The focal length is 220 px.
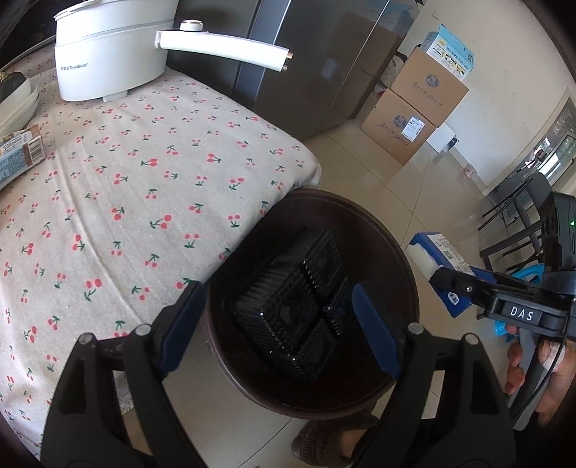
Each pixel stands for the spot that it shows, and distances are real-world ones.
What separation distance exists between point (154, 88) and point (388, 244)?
1.422 ft

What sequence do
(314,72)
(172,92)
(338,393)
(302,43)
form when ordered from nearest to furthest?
(338,393) < (172,92) < (302,43) < (314,72)

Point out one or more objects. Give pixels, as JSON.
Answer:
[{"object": "snack packet", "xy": [21, 154]}, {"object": "smooth white electric pot", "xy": [107, 54]}, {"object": "black plastic tray", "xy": [288, 309]}]

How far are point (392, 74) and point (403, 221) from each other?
5.326ft

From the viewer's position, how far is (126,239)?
0.456ft

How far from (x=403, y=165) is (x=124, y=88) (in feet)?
4.09

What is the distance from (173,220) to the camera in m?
0.16

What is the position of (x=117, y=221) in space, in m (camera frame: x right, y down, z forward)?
(-0.128, -0.004, 0.143)

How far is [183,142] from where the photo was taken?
0.21 metres

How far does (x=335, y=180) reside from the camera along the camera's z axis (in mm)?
753

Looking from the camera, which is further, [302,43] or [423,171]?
[423,171]

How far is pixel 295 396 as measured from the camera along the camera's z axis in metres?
0.16

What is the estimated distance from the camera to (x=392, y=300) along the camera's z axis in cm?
26.6

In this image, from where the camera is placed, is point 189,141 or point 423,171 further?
point 423,171

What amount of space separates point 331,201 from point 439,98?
1035 mm

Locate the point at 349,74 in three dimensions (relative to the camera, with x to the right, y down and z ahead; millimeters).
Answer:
(241, -518, 598)

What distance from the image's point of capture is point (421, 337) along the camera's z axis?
0.06m

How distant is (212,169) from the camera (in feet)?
0.67
